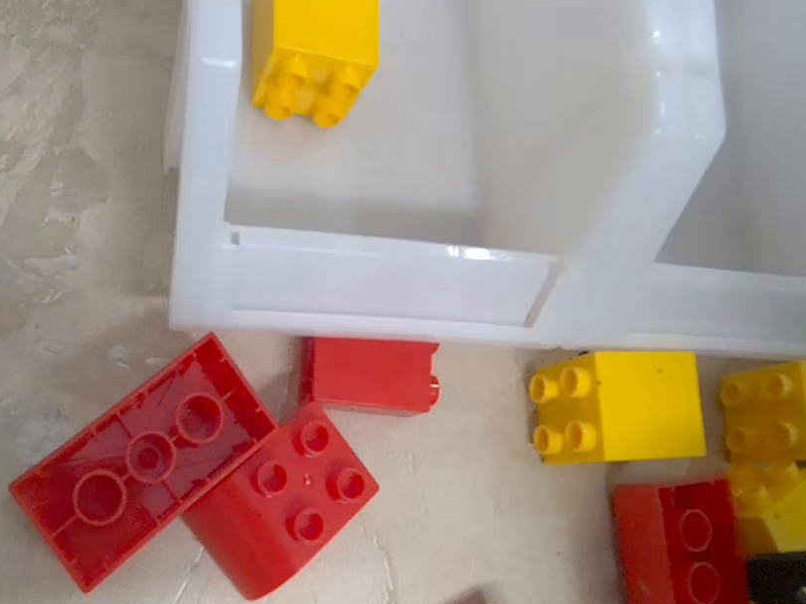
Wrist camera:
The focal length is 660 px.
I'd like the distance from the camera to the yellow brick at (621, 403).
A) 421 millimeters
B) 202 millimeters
B
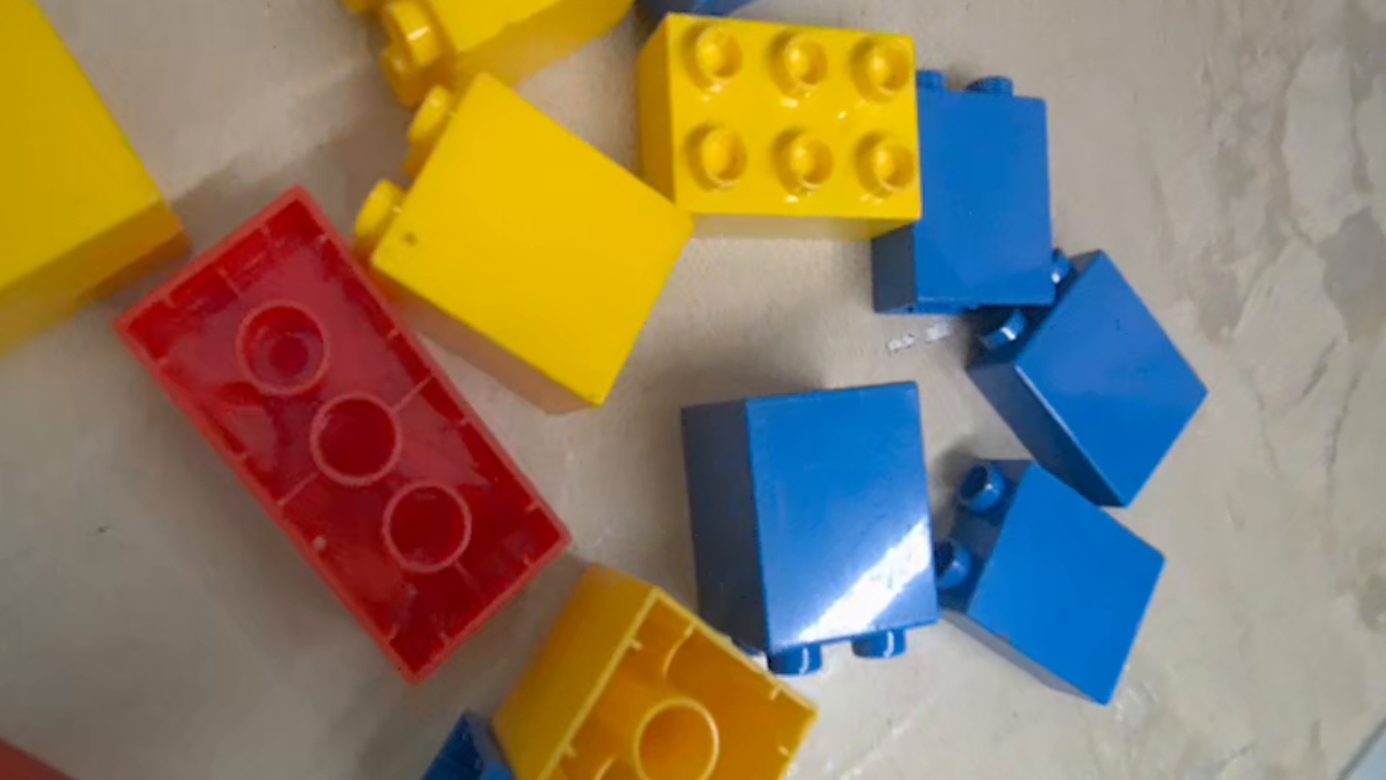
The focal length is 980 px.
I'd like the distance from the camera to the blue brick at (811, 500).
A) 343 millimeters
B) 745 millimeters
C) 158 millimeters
C
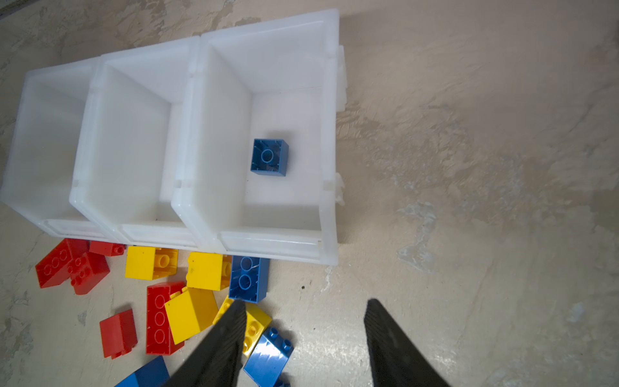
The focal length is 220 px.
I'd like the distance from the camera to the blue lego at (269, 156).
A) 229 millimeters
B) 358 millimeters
A
